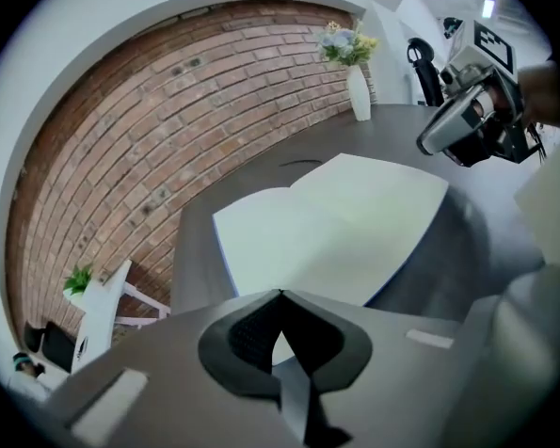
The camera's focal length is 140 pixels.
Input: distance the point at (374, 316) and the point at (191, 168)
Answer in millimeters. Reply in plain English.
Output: I get 601mm.
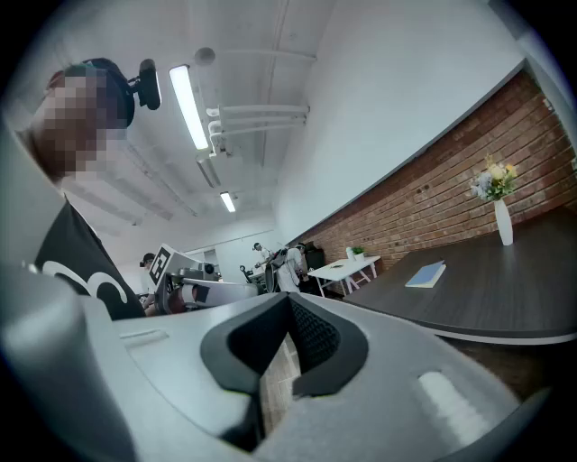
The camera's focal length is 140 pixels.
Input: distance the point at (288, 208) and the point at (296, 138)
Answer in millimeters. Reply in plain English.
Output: I get 1780mm.
